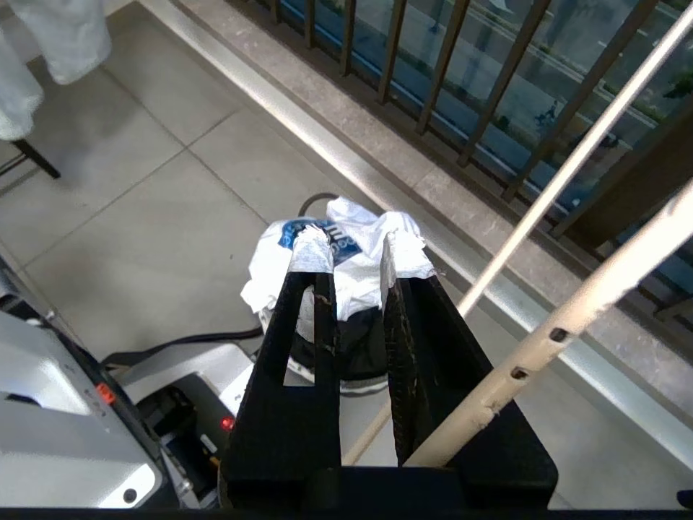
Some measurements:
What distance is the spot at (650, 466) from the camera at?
It's about 1158 millimetres away.
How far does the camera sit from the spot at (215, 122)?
1509 millimetres.
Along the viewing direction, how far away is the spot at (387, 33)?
Roughly 1025 millimetres.
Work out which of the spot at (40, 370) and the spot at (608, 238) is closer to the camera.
The spot at (40, 370), I think.
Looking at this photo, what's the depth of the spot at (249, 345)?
Close to 1201 millimetres.
